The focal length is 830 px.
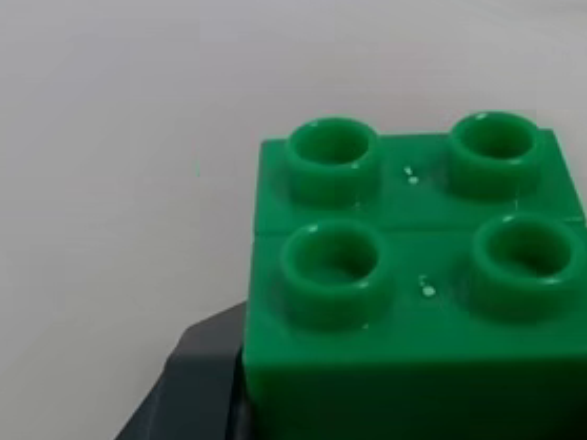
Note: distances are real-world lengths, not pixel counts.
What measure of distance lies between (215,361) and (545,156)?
4.2 cm

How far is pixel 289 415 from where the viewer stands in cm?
7.1

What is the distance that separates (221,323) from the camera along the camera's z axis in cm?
8.3

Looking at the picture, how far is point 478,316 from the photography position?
6.9 cm

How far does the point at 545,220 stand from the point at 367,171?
1.8cm

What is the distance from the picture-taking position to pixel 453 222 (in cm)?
8.0

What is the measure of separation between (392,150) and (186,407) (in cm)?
3.7

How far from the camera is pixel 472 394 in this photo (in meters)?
0.068

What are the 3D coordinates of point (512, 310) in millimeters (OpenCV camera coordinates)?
(18, 8, 68)

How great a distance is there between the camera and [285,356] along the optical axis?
2.66 inches

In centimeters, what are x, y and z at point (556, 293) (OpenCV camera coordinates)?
(2.2, 0.6, 6.7)

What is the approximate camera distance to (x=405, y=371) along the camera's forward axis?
0.067m

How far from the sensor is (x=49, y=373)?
0.351ft

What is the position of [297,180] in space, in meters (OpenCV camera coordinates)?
(0.001, -0.004, 0.082)

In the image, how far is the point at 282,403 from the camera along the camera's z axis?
0.070 meters
